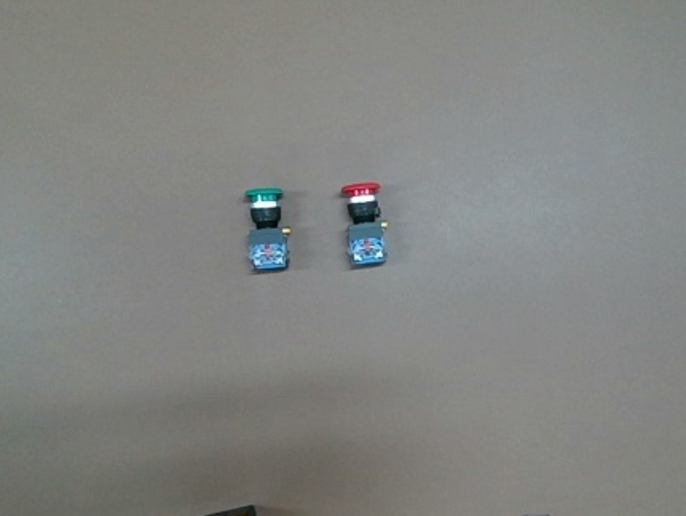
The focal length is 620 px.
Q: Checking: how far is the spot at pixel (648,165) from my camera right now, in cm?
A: The distance between the lens and the spot at pixel (648,165) is 60.7 cm.
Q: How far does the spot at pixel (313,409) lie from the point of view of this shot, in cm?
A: The distance from the camera to the spot at pixel (313,409) is 62.5 cm.
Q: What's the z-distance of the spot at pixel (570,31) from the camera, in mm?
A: In camera coordinates, the spot at pixel (570,31) has a depth of 616 mm.
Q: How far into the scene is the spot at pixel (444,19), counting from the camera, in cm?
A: The spot at pixel (444,19) sits 62.5 cm from the camera.
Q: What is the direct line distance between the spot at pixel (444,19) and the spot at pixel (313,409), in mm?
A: The distance separating the spot at pixel (444,19) and the spot at pixel (313,409) is roughly 412 mm.
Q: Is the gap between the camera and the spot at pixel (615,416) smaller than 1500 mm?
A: yes
